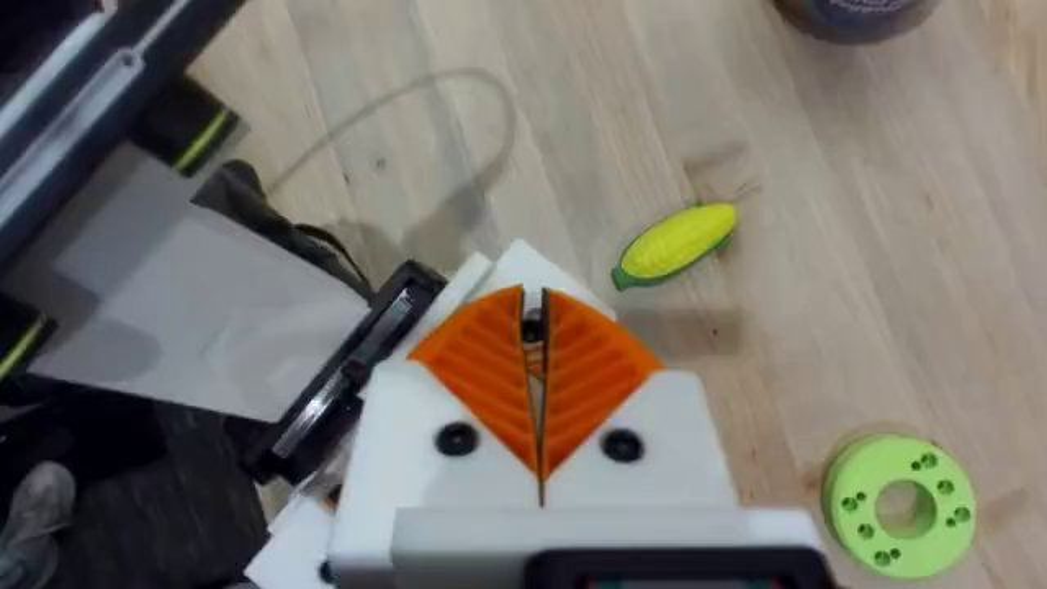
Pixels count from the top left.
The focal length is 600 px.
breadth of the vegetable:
0.038 m
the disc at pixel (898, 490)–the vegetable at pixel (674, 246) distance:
0.223 m
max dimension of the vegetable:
0.095 m
